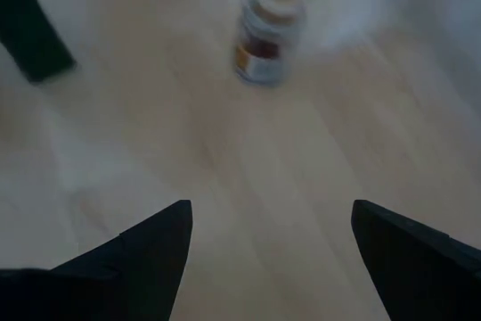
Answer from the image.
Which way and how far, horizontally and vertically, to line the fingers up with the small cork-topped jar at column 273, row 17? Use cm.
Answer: 0.5 centimetres to the right, 7.4 centimetres up
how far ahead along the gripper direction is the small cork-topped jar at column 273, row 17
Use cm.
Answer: 8.8 centimetres
